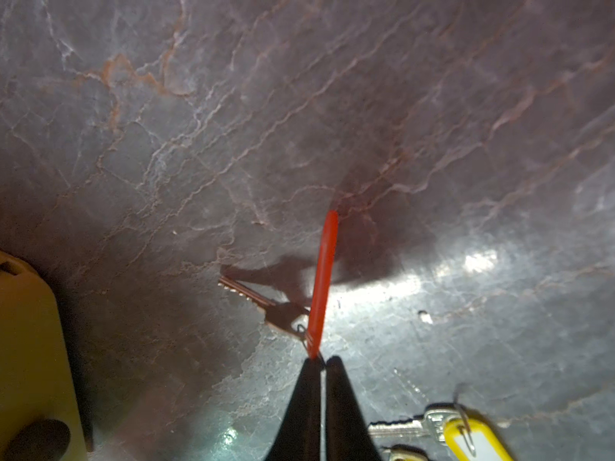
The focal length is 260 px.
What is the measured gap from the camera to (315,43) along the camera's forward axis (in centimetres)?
8.4

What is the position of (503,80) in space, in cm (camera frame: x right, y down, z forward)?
(5.9, -4.2, 7.4)

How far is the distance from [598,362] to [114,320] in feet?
0.80

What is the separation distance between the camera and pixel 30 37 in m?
0.11

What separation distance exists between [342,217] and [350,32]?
0.191ft

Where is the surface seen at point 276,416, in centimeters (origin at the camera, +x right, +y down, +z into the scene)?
(-1.8, 10.5, 16.0)

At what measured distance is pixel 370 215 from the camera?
0.328 feet

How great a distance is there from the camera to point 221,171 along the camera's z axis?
0.11 metres

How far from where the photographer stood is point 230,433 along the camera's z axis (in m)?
0.18

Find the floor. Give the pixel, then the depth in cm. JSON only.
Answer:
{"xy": [474, 160], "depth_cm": 8.3}

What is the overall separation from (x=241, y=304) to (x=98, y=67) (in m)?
0.11

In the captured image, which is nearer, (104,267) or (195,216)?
(195,216)

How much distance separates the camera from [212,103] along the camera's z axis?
0.10 meters

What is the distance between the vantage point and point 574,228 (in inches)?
3.24

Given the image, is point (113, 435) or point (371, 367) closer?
point (371, 367)

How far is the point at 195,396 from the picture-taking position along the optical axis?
0.575 feet

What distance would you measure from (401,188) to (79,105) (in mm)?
142

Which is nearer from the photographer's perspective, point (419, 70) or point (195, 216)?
point (419, 70)
